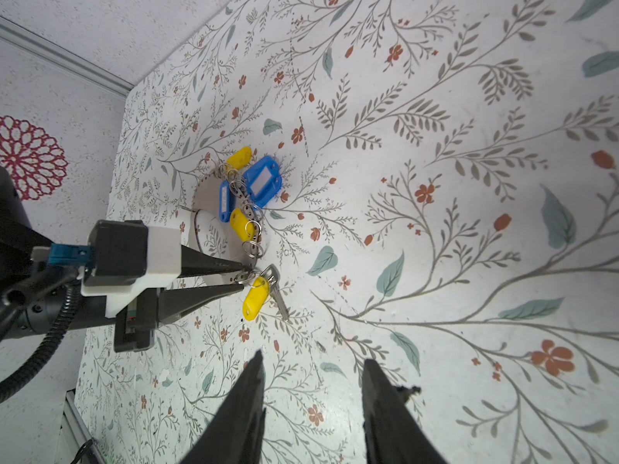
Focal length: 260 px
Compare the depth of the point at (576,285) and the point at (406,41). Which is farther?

The point at (406,41), it's more distant.

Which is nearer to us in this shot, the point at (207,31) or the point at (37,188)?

The point at (207,31) is nearer.

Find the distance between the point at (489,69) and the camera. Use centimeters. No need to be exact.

About 16 cm from the camera.

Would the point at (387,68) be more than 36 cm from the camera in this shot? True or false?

False.

